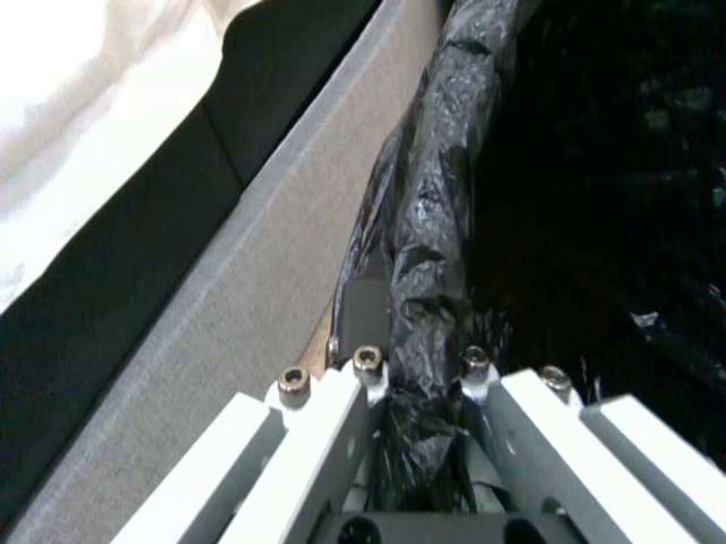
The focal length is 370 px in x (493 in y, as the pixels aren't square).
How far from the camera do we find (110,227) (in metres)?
0.309

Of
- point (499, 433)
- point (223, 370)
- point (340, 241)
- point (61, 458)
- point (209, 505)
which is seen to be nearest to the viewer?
point (209, 505)

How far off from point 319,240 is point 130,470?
0.298 meters

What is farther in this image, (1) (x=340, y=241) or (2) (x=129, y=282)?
(1) (x=340, y=241)

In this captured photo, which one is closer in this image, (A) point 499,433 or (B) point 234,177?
(A) point 499,433

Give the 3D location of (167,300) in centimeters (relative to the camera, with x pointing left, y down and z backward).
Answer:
(19.9, 2.1, -36.9)

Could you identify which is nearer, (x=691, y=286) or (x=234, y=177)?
(x=691, y=286)

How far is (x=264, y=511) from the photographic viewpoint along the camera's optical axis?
6.2 cm

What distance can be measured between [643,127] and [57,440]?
43.0 cm

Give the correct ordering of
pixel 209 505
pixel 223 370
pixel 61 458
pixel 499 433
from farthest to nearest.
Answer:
pixel 223 370 > pixel 61 458 > pixel 499 433 > pixel 209 505

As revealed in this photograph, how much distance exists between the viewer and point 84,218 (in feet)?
0.829

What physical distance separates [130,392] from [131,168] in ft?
0.509

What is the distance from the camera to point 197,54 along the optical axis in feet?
0.955

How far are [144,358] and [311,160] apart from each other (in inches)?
10.60

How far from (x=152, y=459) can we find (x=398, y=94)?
23.26 inches

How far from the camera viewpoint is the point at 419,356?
96 millimetres

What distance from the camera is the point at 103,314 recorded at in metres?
0.312

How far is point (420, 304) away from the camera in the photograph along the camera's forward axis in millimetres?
100

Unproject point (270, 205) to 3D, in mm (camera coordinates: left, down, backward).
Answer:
(114, -60, -445)

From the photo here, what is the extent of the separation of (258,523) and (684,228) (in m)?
0.236

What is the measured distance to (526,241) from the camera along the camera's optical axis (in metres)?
0.224

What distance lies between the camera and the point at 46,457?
0.929 feet

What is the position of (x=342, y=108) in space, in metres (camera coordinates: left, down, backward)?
(0.033, -0.183, -0.549)
